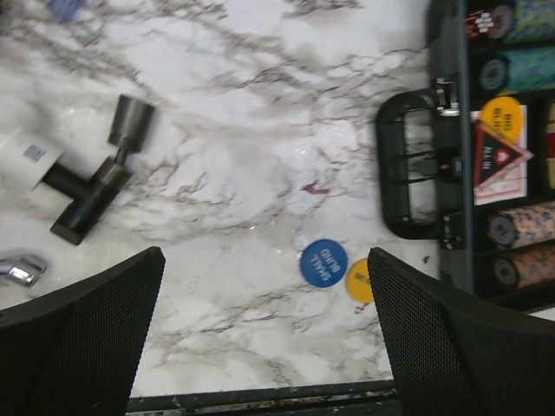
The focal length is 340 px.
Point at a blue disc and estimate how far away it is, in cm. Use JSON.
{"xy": [323, 263], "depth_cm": 33.4}
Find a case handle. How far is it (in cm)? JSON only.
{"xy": [394, 165], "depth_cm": 31.4}
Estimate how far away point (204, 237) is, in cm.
31.1
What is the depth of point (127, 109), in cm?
25.9
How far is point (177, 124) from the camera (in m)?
0.291
